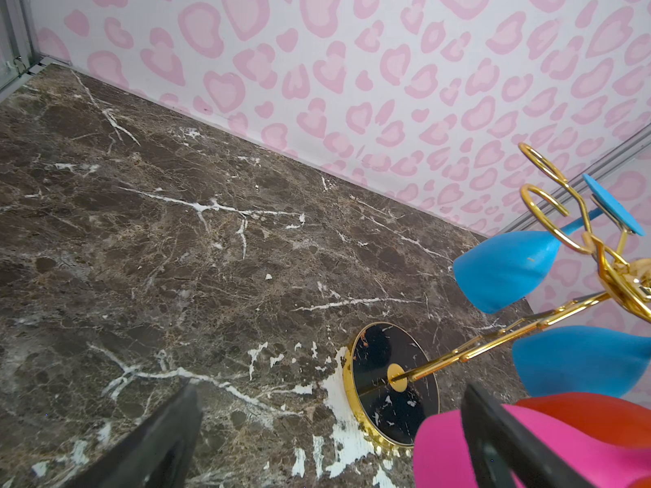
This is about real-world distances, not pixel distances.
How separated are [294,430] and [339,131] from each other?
51.9 cm

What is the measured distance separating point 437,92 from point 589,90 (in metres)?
0.335

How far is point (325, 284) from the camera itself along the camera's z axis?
0.445m

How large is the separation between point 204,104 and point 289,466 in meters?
0.567

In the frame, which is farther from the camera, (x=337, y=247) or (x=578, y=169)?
(x=578, y=169)

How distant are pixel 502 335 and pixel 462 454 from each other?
0.108m

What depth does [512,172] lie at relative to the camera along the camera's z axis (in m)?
0.722

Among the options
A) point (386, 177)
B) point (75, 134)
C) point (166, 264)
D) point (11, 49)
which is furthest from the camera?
point (386, 177)

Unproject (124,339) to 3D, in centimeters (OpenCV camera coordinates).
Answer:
(-20.5, 9.2, 28.3)

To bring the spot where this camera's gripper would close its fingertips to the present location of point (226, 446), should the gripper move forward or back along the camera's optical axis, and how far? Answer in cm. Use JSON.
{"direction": "forward", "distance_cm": 18.0}

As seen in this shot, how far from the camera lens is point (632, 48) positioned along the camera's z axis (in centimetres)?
51.7

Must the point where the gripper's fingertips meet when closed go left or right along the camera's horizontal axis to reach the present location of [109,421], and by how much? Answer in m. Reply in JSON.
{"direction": "left", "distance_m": 0.194}

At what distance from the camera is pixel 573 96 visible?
581mm

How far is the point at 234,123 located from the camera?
559mm

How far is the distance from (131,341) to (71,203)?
0.178 meters

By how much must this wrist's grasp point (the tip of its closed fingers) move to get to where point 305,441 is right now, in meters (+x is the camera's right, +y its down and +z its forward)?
(-0.024, 0.159, 0.215)

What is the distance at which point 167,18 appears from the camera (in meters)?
0.432

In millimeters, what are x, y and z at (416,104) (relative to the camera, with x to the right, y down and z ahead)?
(189, -274, 567)

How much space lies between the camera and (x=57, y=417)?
0.765ft

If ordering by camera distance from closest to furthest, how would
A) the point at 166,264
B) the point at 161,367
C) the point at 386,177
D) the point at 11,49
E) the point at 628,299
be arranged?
the point at 628,299, the point at 161,367, the point at 166,264, the point at 11,49, the point at 386,177

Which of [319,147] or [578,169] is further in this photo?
[578,169]

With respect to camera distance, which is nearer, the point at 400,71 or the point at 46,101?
the point at 46,101

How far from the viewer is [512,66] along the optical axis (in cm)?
52.7

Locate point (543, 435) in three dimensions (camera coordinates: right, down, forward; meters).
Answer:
(0.130, 0.106, 0.160)

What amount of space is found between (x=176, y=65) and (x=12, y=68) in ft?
0.711

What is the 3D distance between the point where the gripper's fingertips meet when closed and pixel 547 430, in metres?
0.157

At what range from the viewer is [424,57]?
50.5 centimetres
